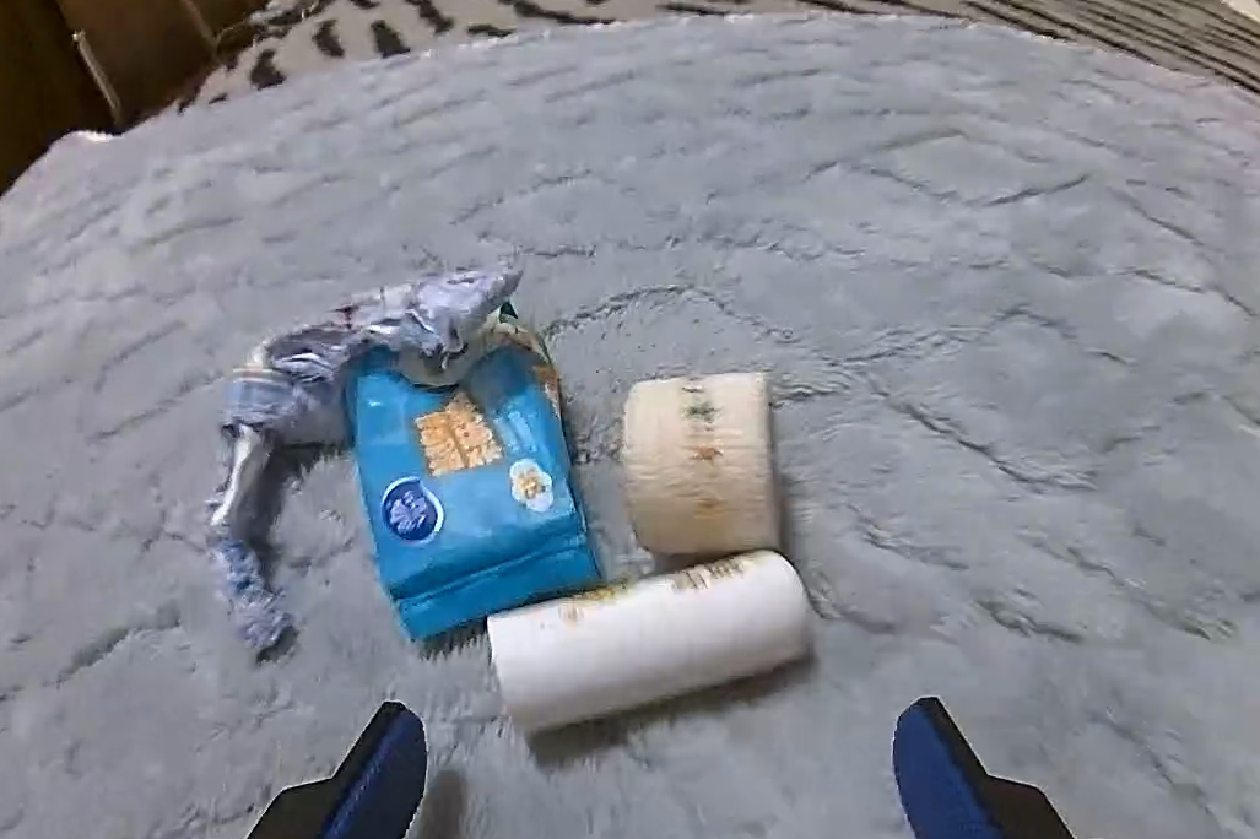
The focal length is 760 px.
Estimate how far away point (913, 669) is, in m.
0.125
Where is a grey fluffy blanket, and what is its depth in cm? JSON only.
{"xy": [1023, 304], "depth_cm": 18.9}
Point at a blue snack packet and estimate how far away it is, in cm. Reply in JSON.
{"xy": [465, 487], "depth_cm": 14.2}
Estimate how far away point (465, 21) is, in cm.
66.3
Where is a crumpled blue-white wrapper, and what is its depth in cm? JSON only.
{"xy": [313, 401], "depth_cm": 17.7}
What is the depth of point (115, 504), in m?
0.188
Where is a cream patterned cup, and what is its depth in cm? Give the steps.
Location: (701, 461)
Opposite edges: (622, 476), (774, 460)
Apparent size = √((774 − 622)² + (476 − 460)²) = 153 px
True size ≈ 2.6 cm
Distance = focal length × true size ÷ apparent size = 760 × 2.6 ÷ 153 = 12.9 cm
